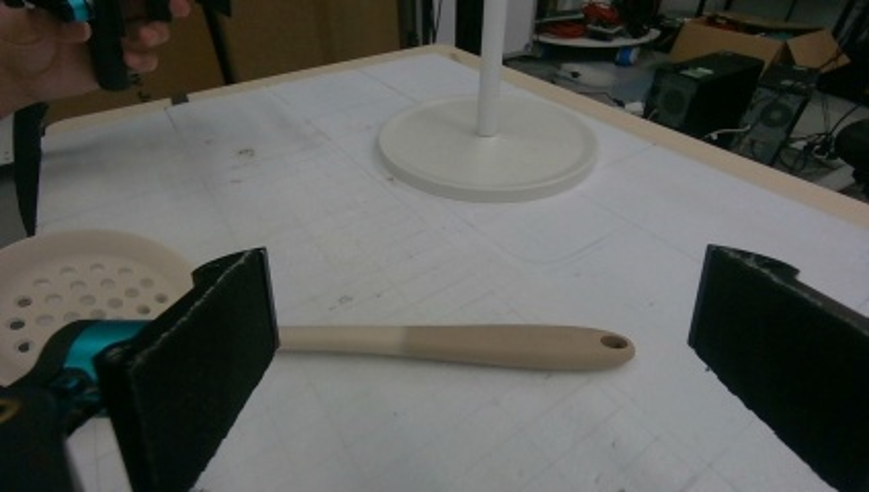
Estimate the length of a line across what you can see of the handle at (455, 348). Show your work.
Actual size ≈ 1.8 cm
Endpoints: (455, 362), (457, 327)
Size in the image = √((457 − 455)² + (362 − 327)²) = 35 px
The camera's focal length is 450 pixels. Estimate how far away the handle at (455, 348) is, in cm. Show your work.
Distance = focal length × actual size / size in the image = 450 × 1.8 / 35 = 23.1 cm
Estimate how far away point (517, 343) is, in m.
0.226
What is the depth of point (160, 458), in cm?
5.4
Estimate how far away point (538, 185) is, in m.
0.355
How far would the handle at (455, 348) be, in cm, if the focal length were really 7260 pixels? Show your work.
Distance = focal length × actual size / size in the image = 7260 × 1.8 / 35 = 373.4 cm
